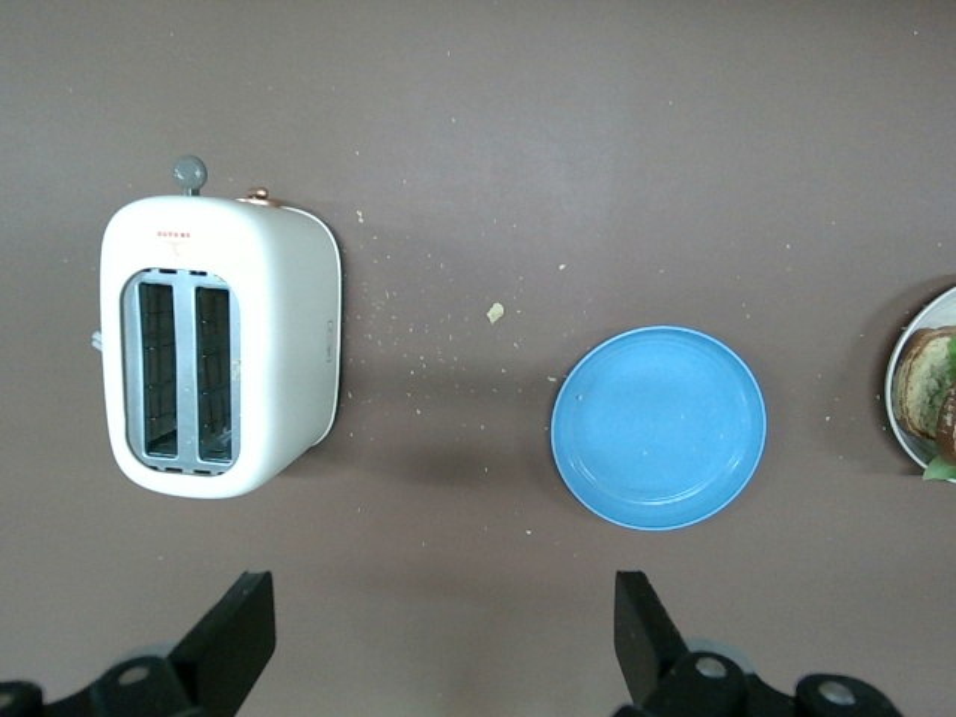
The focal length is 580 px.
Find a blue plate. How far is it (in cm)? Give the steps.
Position in the image: (657, 424)
Edge pixels: (582, 503), (733, 352)
Span in pixels = √((733 - 582)² + (503 - 352)²) = 214 px
True span ≈ 19.9 cm
Distance = focal length × true span / span in pixels = 580 × 19.9 / 214 = 53.9 cm
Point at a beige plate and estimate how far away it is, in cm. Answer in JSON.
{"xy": [907, 442], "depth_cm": 53.0}
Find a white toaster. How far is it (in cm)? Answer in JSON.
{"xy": [217, 348], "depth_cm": 44.2}
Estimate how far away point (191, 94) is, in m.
0.530
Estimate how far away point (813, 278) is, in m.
0.526
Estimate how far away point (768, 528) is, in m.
0.573
